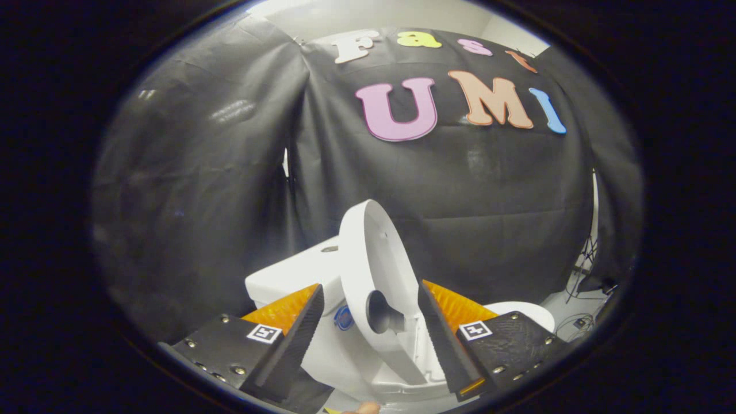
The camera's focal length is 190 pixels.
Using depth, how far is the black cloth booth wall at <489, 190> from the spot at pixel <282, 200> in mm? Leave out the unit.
729
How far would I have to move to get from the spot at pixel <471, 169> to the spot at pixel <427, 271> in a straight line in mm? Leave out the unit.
467
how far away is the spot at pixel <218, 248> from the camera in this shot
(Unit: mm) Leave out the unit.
400
